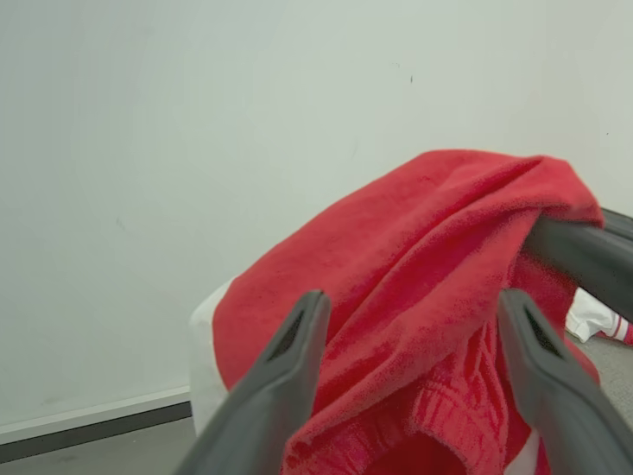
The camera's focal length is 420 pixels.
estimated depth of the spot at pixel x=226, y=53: 58 cm
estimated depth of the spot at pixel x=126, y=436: 75 cm
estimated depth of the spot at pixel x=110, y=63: 54 cm
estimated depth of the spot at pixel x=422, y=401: 11 cm
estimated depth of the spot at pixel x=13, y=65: 52 cm
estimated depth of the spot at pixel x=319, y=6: 59 cm
